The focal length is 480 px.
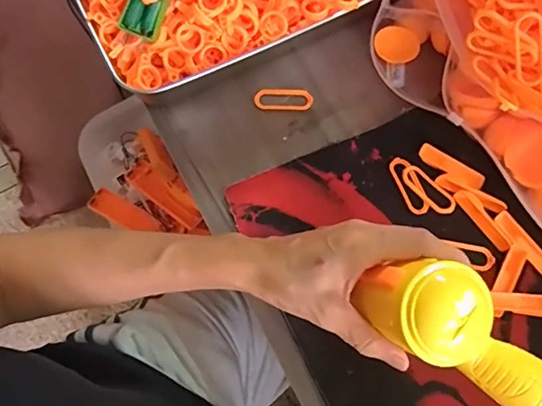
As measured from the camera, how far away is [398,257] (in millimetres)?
299

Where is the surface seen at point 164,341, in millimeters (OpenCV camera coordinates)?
(-111, 144, 500)

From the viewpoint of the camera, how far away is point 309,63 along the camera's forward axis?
48.1cm

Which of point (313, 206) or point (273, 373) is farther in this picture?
point (273, 373)

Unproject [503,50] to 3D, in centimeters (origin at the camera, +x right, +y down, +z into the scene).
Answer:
(18.2, -12.0, 37.8)

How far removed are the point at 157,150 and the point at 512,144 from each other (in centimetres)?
43.4

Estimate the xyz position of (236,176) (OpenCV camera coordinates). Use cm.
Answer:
(-3.1, -2.4, 43.5)

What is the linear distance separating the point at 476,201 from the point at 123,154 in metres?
0.473

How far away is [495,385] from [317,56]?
0.333m

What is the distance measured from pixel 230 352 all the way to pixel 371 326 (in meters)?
0.228

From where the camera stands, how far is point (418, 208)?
16.68 inches

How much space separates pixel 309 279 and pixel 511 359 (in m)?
0.126

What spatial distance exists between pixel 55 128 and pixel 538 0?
81.7cm

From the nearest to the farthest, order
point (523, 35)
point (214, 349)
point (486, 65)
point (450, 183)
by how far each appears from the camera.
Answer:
1. point (523, 35)
2. point (486, 65)
3. point (450, 183)
4. point (214, 349)

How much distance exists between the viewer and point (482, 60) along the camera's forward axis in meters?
0.385

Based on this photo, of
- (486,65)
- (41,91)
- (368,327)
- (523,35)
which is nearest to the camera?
(368,327)

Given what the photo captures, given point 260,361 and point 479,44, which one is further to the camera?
point 260,361

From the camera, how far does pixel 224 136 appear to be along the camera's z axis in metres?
0.450

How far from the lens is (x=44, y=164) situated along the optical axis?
933 mm

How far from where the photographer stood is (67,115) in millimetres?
901

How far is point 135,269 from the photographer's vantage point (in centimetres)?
33.9

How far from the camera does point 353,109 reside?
0.458 m

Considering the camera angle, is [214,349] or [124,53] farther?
[214,349]
